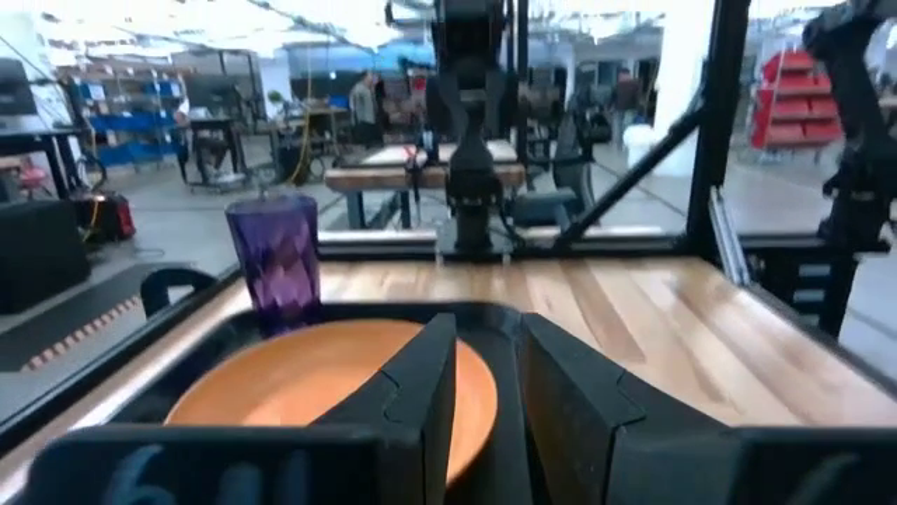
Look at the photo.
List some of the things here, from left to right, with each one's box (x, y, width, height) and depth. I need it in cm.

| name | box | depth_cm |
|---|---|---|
| wooden workbench | [0, 260, 897, 242] | 51.8 |
| blue storage bin | [98, 146, 32, 21] | 485.4 |
| black tray | [111, 303, 434, 202] | 31.7 |
| blue storage bin | [126, 142, 37, 21] | 507.8 |
| orange plate | [165, 320, 333, 163] | 42.6 |
| black computer monitor | [185, 76, 55, 33] | 506.0 |
| purple plastic cup | [226, 195, 95, 142] | 45.4 |
| wooden workbench | [324, 140, 202, 52] | 178.9 |
| black office chair | [512, 112, 82, 115] | 203.0 |
| red storage bin | [751, 123, 53, 26] | 520.6 |
| red storage bin | [772, 98, 38, 23] | 510.4 |
| red storage bin | [804, 121, 38, 23] | 509.3 |

